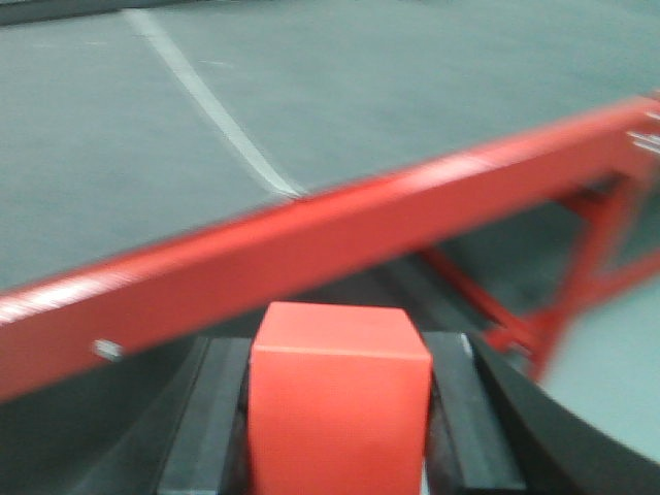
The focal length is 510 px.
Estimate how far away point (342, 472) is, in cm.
9.4
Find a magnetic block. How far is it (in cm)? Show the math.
Location: (340, 373)
Edges: (249, 399), (428, 399)
Apparent size = 428 - 249 = 179 px
Real size: about 3.3 cm
Distance from the camera = focal length * real size / apparent size = 510 * 3.3 / 179 = 9.4 cm
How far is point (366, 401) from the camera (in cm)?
9.2
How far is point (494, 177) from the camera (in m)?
0.664
